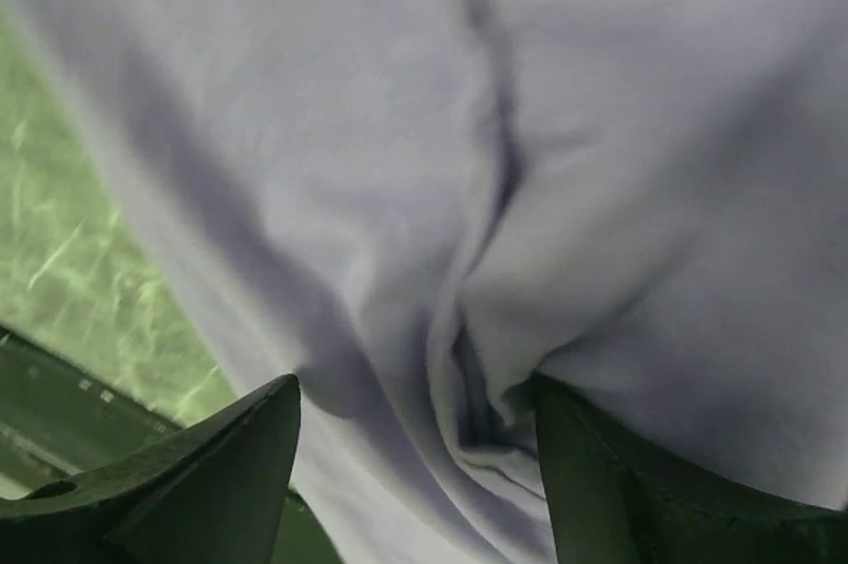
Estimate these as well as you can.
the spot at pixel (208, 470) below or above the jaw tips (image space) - Below.
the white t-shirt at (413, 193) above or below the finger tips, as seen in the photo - Above.
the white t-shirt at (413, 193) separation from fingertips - 5 cm.
